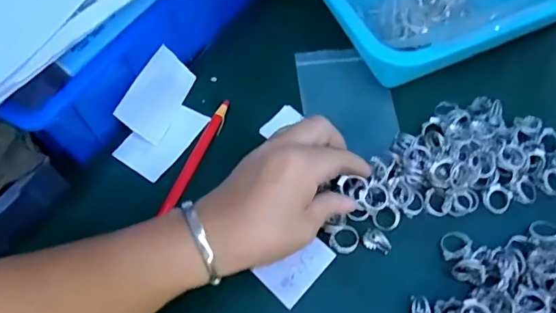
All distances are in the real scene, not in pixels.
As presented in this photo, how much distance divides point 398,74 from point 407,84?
1.3 centimetres

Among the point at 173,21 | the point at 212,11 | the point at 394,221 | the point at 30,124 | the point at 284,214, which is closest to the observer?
the point at 284,214

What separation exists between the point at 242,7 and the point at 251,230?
0.275 metres

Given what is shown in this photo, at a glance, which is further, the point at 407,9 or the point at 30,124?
the point at 407,9

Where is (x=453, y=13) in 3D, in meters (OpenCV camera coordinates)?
(0.167, -0.136, 0.447)

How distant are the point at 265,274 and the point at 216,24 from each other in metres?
0.243

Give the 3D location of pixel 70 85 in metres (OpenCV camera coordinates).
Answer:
(-0.145, -0.050, 0.337)

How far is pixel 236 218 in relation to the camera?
11.01 inches

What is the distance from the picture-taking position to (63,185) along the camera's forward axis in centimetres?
37.3

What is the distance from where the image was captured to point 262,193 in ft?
0.920

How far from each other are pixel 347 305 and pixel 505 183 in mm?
157

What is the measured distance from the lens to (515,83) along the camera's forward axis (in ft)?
1.428

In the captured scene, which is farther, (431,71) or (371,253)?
(431,71)

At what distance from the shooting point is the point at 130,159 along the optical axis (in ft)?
1.355

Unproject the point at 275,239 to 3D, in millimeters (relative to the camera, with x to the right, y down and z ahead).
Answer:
(-1, 50, 283)

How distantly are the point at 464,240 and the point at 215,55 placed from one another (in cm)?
27.6

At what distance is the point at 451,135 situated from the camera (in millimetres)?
366

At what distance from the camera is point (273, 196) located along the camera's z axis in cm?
28.0

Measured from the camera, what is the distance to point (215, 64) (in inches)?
17.72

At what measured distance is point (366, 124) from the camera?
1.431 feet

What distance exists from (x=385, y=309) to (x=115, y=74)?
26.7 centimetres

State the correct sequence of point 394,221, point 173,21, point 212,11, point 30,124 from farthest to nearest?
point 212,11, point 173,21, point 394,221, point 30,124

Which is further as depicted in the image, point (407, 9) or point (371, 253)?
point (407, 9)
